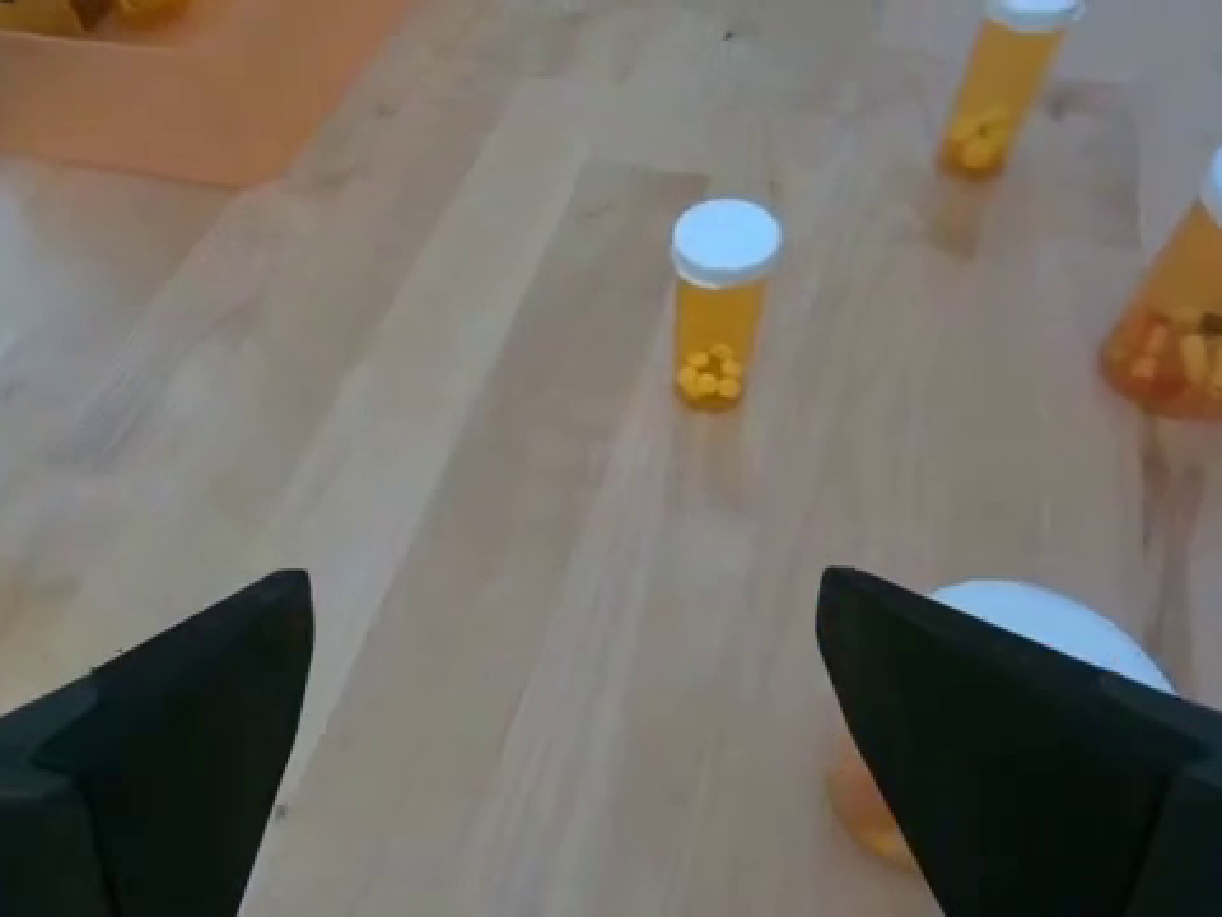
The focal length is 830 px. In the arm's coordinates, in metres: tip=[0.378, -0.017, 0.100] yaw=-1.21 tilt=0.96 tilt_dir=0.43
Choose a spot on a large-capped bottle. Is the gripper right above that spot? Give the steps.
Large-capped bottle: pixel (1060, 622)
Spot straight below the gripper: (587, 802)
Offset right in the picture ≈ 0.083 m
Offset up in the picture ≈ 0.010 m
Picture right, in the arm's axes = (cos(yaw), sin(yaw)) = (cos(-1.21), sin(-1.21)) = (0.353, -0.936)
Picture up, in the arm's axes = (-sin(yaw), cos(yaw)) = (0.936, 0.353)
Move = offset right × picture right + offset up × picture up = 0.083 × (0.353, -0.936) + 0.010 × (0.936, 0.353) = (0.039, -0.074) m
Goal = tip + move = (0.378, -0.017) + (0.039, -0.074) = (0.417, -0.091) m
Length of the move = √(0.039² + (-0.074)²) = 0.084 m
Lined up (within 0.02 m)? 0.084 ≥ 0.02, so no
